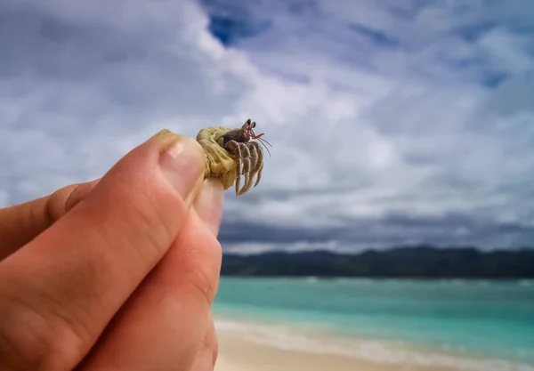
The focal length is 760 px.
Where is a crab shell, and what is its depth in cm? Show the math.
Location: (217, 157)
Opposite edges: (206, 127), (229, 187)
Apparent span = sqrt((229 - 206)^2 + (187 - 127)^2) = 64 px
Actual span ≈ 1.5 cm
Distance from the camera = focal length * actual span / apparent span = 760 * 1.5 / 64 = 17.8 cm
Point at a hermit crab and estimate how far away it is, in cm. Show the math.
Location: (233, 155)
Opposite edges: (209, 127), (257, 184)
Apparent span = sqrt((257 - 209)^2 + (184 - 127)^2) = 75 px
Actual span ≈ 1.8 cm
Distance from the camera = focal length * actual span / apparent span = 760 * 1.8 / 75 = 18.2 cm
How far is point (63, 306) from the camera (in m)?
0.133
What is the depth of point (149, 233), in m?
0.140
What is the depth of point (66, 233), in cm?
13.5
